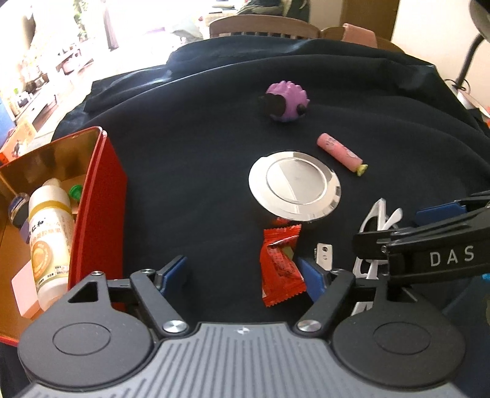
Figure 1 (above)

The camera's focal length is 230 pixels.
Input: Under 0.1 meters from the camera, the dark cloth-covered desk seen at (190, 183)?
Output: no
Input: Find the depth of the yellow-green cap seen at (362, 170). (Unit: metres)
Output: approx. 0.209 meters
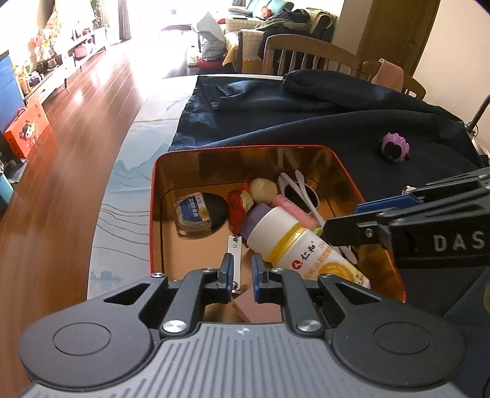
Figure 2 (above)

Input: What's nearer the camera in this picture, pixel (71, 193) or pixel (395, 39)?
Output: pixel (71, 193)
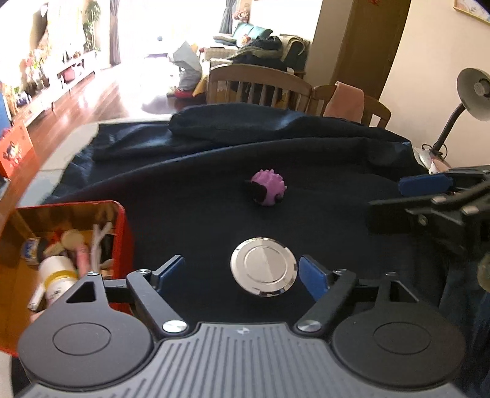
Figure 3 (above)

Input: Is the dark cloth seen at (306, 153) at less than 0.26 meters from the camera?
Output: no
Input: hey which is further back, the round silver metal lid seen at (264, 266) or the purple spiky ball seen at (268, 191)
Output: the purple spiky ball
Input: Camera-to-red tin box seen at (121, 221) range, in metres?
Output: approx. 0.220 meters
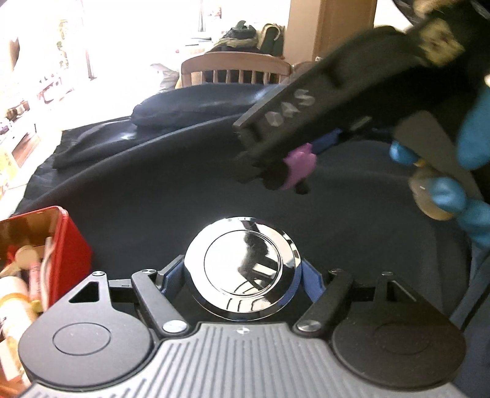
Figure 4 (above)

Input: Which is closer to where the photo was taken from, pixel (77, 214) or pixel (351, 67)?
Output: pixel (351, 67)
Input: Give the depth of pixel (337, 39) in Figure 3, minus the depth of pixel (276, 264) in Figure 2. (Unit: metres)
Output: 1.410 meters
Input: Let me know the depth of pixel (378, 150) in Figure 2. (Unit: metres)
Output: approx. 0.347 meters
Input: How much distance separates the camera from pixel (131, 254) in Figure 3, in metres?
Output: approx. 0.243 meters
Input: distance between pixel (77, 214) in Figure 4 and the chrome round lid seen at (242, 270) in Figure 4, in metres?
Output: approx. 0.224 meters
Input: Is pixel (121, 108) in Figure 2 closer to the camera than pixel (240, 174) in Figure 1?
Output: no
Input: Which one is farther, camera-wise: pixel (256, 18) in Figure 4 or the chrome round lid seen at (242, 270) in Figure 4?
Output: pixel (256, 18) in Figure 4
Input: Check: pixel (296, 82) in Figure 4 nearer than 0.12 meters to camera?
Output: yes
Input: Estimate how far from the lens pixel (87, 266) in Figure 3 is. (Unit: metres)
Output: approx. 0.201 meters
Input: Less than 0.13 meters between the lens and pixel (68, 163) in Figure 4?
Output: no
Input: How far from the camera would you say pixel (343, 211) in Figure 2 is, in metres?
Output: approx. 0.226 meters
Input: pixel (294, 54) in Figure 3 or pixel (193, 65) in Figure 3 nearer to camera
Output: pixel (294, 54) in Figure 3
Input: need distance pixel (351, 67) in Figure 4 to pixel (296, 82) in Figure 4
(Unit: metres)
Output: approx. 0.022 meters
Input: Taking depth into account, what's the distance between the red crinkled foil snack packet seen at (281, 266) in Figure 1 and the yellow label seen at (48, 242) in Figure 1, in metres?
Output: approx. 0.162 meters
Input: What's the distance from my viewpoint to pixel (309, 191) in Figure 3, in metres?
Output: approx. 0.365 meters
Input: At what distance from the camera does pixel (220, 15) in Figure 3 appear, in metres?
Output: approx. 3.368 meters
